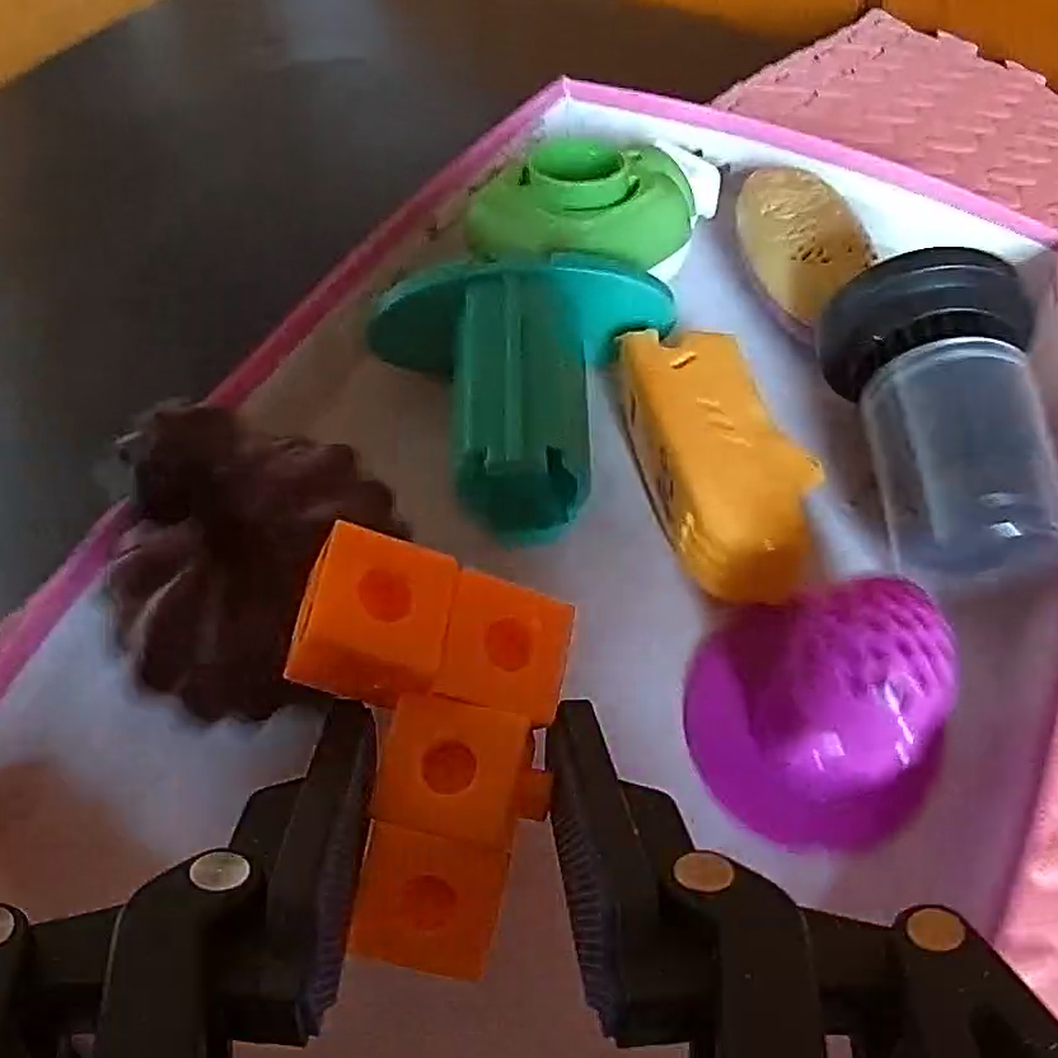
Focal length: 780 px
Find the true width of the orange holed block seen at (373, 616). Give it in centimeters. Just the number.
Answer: 2.0
